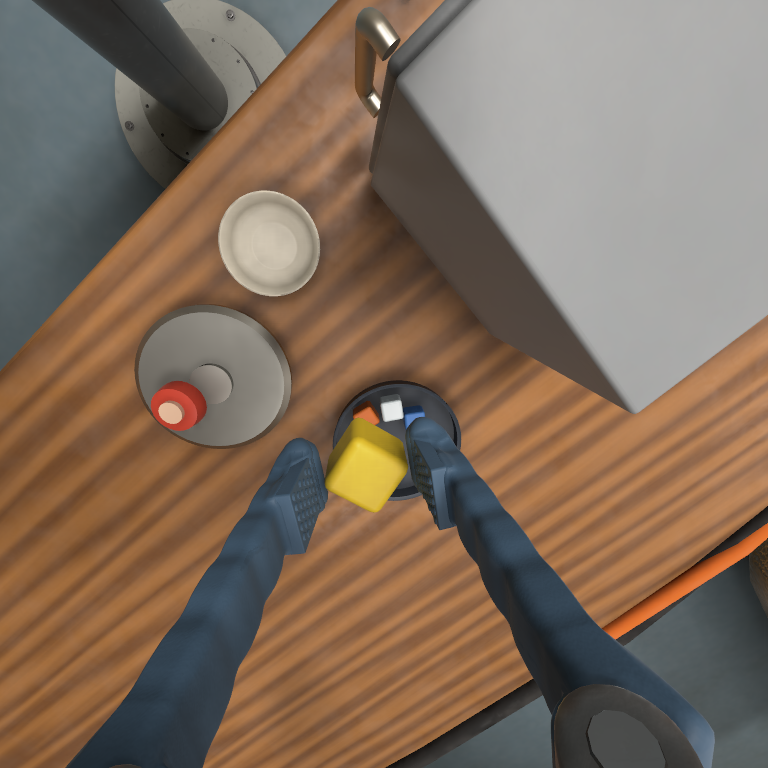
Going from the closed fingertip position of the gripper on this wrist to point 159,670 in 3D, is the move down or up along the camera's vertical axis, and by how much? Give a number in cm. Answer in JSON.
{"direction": "down", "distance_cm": 2.4}

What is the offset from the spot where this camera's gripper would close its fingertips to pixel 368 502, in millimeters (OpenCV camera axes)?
(2, 15, -10)

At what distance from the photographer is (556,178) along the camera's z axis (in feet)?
0.665

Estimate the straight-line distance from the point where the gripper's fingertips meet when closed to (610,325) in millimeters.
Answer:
169

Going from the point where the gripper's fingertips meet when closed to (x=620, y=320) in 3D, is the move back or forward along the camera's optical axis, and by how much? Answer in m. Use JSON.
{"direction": "forward", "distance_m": 0.057}

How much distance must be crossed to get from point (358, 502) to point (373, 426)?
34mm

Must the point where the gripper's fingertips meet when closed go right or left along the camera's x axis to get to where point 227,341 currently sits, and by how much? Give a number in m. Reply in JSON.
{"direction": "left", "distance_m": 0.181}

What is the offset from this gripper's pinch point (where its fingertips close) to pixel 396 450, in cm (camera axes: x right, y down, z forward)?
(1.3, -0.6, -0.6)

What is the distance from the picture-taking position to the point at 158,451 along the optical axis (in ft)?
1.744

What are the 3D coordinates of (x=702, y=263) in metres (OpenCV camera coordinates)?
(0.183, -0.069, 0.223)

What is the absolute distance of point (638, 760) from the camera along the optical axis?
5.2 centimetres

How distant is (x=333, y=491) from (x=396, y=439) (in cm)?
3.8

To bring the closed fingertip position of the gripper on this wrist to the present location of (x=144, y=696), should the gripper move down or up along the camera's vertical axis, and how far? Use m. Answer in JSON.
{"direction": "down", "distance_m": 0.025}

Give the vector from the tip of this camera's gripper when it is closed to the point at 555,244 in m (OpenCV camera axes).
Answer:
(0.102, -0.112, 0.040)

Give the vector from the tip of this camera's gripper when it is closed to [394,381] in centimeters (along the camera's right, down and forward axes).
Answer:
(2.2, -3.8, 34.4)

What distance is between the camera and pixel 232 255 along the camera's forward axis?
44.2cm

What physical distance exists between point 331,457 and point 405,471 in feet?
0.117

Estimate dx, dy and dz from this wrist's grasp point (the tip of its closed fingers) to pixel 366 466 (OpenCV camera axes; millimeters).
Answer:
(1, -1, -15)

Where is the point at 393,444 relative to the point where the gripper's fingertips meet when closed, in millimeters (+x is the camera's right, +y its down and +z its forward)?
(12, -8, -2)

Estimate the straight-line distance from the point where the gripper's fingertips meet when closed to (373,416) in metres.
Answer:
0.332
